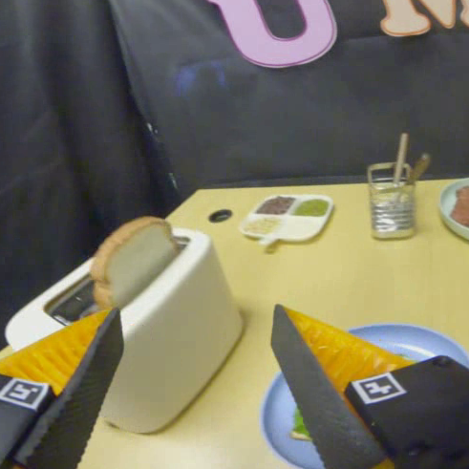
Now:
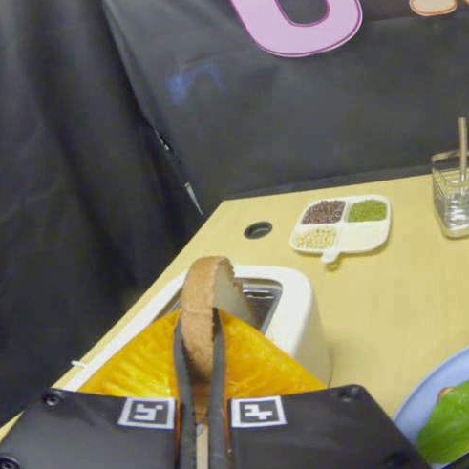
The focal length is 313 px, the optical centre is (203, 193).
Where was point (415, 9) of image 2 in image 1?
[385, 29]
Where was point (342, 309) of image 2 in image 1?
[265, 284]
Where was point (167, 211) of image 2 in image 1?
[151, 195]
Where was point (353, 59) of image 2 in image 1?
[328, 73]
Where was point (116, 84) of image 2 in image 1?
[116, 80]
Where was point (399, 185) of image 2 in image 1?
[348, 189]
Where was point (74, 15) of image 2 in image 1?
[84, 15]
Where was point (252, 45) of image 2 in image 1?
[237, 54]
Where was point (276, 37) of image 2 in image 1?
[258, 49]
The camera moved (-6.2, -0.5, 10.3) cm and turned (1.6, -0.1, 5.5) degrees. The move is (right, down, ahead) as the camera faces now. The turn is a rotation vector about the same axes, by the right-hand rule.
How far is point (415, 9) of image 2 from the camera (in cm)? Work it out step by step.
In image 1: (385, 29)
Lens distortion: too large to triangulate
Depth ~ 41.6 cm
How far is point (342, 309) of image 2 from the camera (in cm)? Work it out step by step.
In image 1: (265, 284)
Lens distortion: too large to triangulate
Depth ~ 32.3 cm
